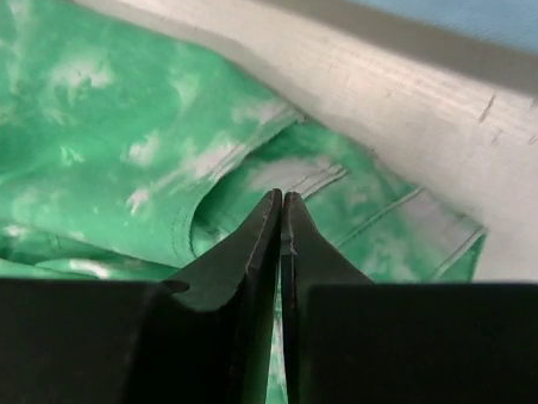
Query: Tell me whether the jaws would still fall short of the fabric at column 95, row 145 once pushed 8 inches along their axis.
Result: no
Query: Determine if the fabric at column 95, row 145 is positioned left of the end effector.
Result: yes
